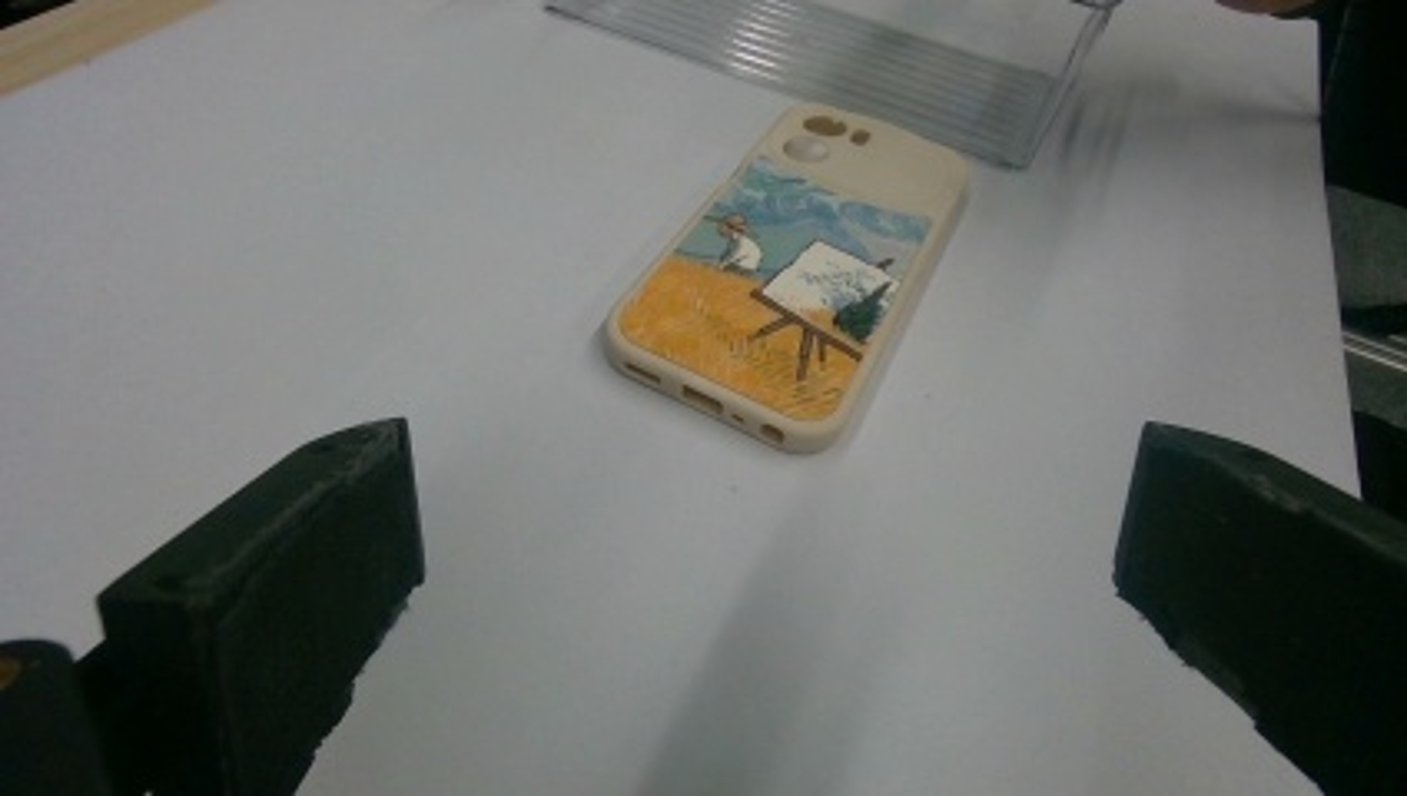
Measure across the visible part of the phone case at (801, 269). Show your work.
Real size ≈ 8.0 cm
Opposite edges: (699, 217), (902, 321)
Size in the image = √((902 - 699)² + (321 - 217)²) = 228 px
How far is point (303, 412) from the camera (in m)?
0.209
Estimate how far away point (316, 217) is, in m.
0.259
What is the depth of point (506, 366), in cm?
22.5
